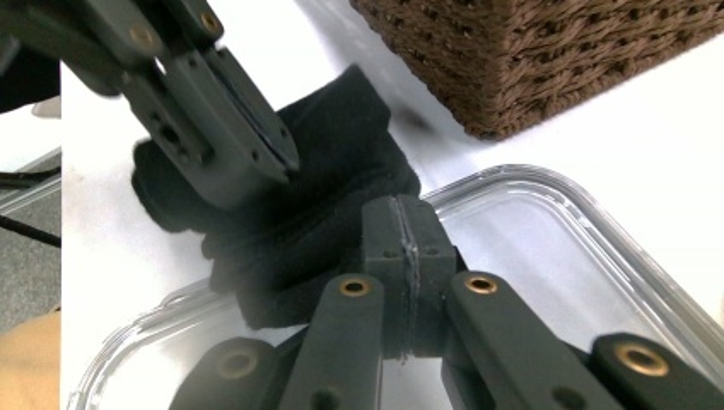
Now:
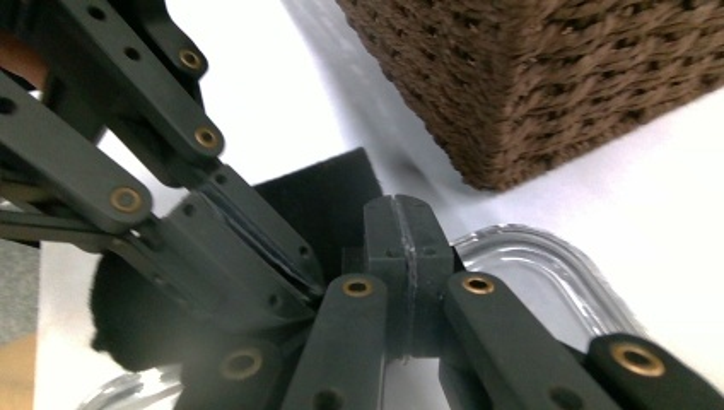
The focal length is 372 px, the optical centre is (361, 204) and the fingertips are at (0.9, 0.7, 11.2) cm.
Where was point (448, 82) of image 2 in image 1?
[449, 33]
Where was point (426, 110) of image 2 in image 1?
[428, 68]
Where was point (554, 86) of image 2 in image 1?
[545, 26]
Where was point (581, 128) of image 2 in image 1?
[571, 77]
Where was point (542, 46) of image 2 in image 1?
out of view
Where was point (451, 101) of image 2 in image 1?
[453, 53]
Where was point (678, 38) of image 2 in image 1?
out of view
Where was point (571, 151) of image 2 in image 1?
[563, 100]
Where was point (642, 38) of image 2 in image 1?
out of view
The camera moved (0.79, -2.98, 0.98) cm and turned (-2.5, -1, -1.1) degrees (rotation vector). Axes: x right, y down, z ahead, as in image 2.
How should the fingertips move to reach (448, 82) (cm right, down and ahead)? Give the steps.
Same point in image 1: (449, 33)
Lens distortion: small
Corrected for the turn = (449, 33) rotated by (2.5, 1, 1.1) degrees = (461, 14)
Parallax in y = 14 − 82 = -68 px
Pixels from centre = 14 − 204 = -190 px
Depth = (focal length × move down − pixels from centre × move ahead) / parallax = (372 × (-2.98) − (-190) × 0.98) / (-68) = (-1108.56 − (-186.2)) / (-68) = -922.36 / (-68) = 13.6 cm
Right of the camera = (x − centre x) × depth / focal length = (448 − 361) × 13.6 / 372 = 3.2 cm
Down from the camera = (y − centre y) × depth / focal length = (82 − 204) × 13.6 / 372 = -4.5 cm
From the fingertips = (right, down, depth) − fingertips = (3.2, -4.5, 13.6) − (0.9, 0.7, 11.2) = (2.3, -5.2, 2.4) cm
Would the fingertips close on that exact spot? no
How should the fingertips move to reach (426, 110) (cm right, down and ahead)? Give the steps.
Same point in image 1: (428, 68)
Lens distortion: small
Corrected for the turn = (428, 68) rotated by (2.5, 1, 1.1) degrees = (439, 50)
Parallax in y = 50 − 110 = -60 px
Pixels from centre = 50 − 204 = -154 px
Depth = (focal length × move down − pixels from centre × move ahead) / parallax = (372 × (-2.98) − (-154) × 0.98) / (-60) = (-1108.56 − (-150.92)) / (-60) = -957.64 / (-60) = 16.0 cm
Right of the camera = (x − centre x) × depth / focal length = (426 − 361) × 16.0 / 372 = 2.8 cm
Down from the camera = (y − centre y) × depth / focal length = (110 − 204) × 16.0 / 372 = -4.0 cm
From the fingertips = (right, down, depth) − fingertips = (2.8, -4.0, 16.0) − (0.9, 0.7, 11.2) = (1.9, -4.7, 4.8) cm
Would the fingertips close on that exact spot? no
